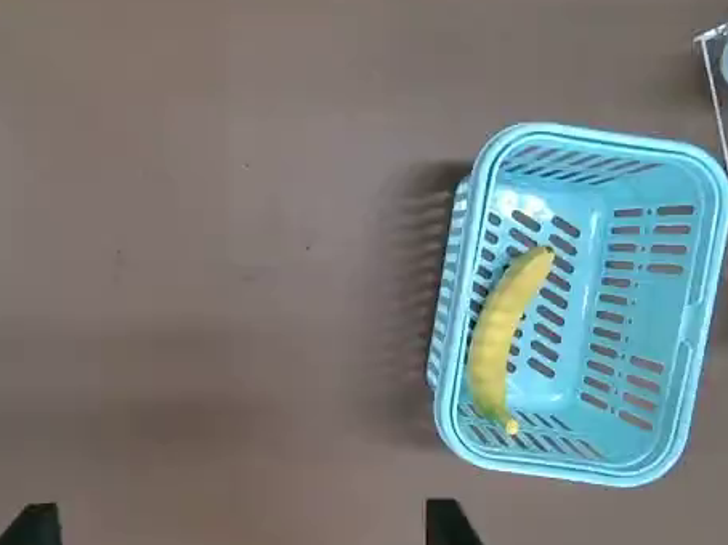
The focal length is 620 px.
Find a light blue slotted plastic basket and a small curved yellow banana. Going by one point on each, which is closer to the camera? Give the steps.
Light blue slotted plastic basket: at (690, 302), depth: about 49.1 cm
Small curved yellow banana: at (505, 332), depth: about 58.8 cm
Depths: 49.1 < 58.8
Answer: light blue slotted plastic basket
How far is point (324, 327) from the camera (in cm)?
63.3
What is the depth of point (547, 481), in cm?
64.5
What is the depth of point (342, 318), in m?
0.633
